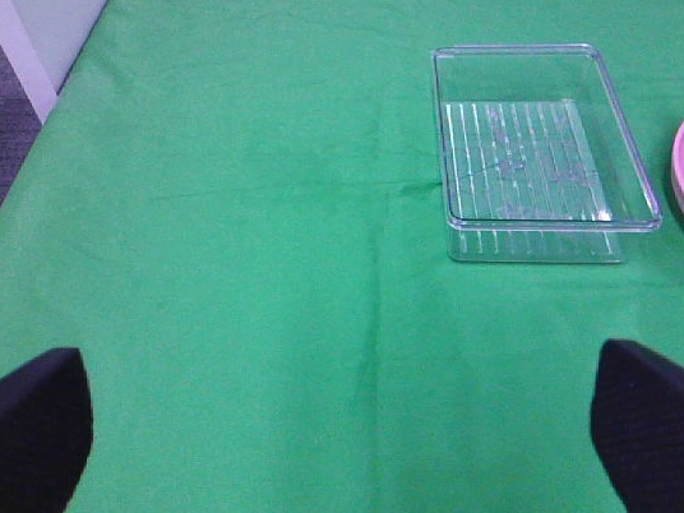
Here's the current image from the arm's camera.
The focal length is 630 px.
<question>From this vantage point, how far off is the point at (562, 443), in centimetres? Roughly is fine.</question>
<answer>37 centimetres</answer>
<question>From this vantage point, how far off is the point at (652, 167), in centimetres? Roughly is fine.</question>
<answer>49 centimetres</answer>
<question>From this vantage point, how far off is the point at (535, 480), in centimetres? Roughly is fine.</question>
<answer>35 centimetres</answer>
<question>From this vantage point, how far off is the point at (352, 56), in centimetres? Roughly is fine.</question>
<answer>58 centimetres</answer>
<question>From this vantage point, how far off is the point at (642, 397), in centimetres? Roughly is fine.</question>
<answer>11 centimetres</answer>
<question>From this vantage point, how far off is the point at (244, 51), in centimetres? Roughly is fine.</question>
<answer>59 centimetres</answer>
